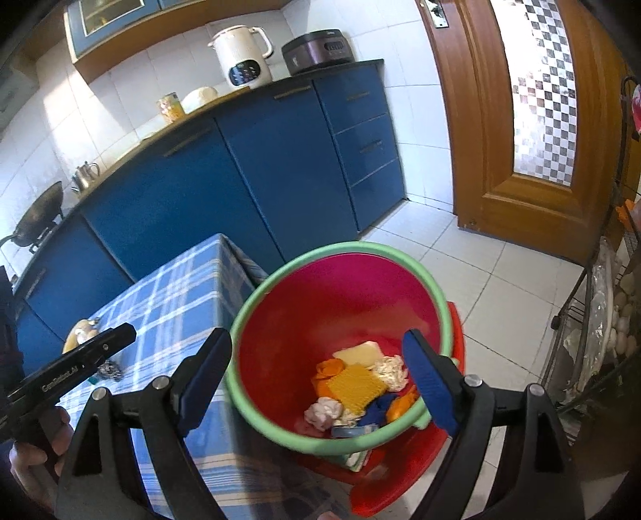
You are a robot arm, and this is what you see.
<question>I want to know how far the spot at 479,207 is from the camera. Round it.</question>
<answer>about 85 centimetres</answer>
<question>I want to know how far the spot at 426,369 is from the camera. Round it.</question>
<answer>about 8 centimetres</answer>
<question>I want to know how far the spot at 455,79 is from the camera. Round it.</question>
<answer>about 56 centimetres</answer>
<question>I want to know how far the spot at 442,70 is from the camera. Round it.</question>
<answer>about 56 centimetres</answer>
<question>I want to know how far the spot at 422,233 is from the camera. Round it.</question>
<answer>about 108 centimetres</answer>
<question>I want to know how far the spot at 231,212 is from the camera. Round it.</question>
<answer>about 73 centimetres</answer>
